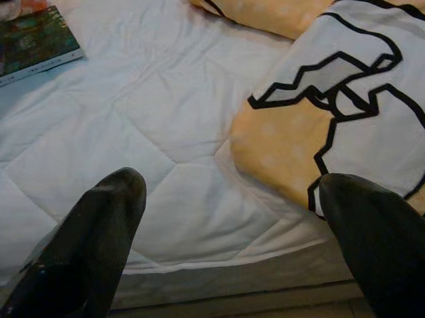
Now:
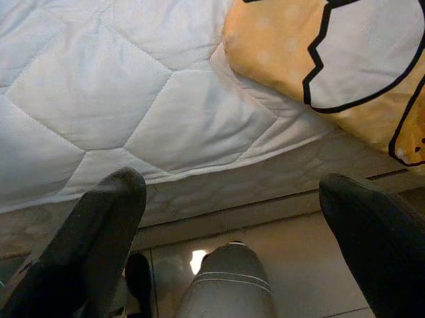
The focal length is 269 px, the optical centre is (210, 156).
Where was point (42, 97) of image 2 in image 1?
[41, 175]
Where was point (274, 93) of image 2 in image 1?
[277, 194]
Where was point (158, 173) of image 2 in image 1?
[147, 263]
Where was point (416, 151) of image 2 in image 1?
out of view
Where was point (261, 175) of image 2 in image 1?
[259, 271]
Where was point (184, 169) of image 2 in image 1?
[176, 263]
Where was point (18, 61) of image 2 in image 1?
[27, 138]
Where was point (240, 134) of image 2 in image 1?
[239, 232]
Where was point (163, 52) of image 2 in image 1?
[169, 143]
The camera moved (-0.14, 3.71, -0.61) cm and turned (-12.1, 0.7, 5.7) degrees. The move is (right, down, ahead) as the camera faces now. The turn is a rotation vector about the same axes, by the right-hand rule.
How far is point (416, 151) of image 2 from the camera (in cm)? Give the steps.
Match in image 1: out of view, so can't triangulate
Estimated depth ≈ 31.0 cm
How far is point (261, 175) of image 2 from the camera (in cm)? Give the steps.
Match in image 1: (259, 271)
Lens distortion: small
Corrected for the turn = (259, 271) rotated by (12.1, -0.7, -5.7) degrees = (260, 204)
Shift in y = 204 - 175 = 29 px
Pixels from centre = 204 - 156 = 48 px
Depth = (focal length * move down - pixels from centre * move ahead) / shift = (269 * 3.71 - 48 * (-0.61)) / 29 = (997.99 - (-29.28)) / 29 = 1027.27 / 29 = 35.4 cm
